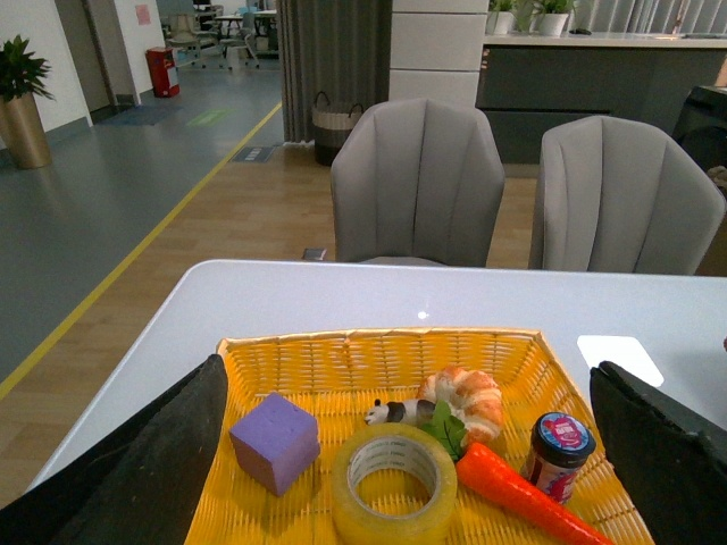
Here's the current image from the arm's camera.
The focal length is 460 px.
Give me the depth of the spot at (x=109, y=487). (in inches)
2.5
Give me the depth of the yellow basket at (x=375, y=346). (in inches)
20.7
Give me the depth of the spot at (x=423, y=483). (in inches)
16.6
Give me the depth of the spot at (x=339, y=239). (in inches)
50.6
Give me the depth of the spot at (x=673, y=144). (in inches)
42.2
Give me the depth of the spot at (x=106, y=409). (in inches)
20.7
